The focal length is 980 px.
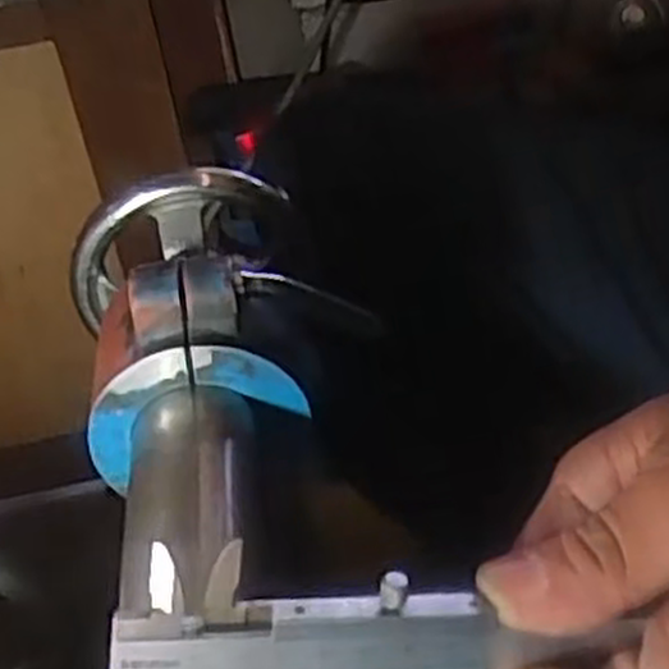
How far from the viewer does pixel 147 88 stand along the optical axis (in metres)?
1.04

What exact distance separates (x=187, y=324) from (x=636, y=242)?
0.965 ft

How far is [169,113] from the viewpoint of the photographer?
1079 millimetres

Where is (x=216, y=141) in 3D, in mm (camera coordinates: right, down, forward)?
(-128, -211, 1057)

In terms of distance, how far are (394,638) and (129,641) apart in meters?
0.06

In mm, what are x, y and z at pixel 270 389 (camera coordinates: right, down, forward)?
(-23, 19, 366)

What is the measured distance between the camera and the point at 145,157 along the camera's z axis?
1.12 metres

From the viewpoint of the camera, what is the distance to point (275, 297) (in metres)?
0.37

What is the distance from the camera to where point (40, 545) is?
1.44 m

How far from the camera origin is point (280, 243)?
451 mm

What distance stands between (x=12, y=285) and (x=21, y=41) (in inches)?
12.87

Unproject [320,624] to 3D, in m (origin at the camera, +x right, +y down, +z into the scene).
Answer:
(-0.003, 0.066, 0.239)

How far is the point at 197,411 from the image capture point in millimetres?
358

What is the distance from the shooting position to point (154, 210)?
16.86 inches

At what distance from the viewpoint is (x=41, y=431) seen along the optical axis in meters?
1.34

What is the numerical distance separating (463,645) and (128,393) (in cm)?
16.4
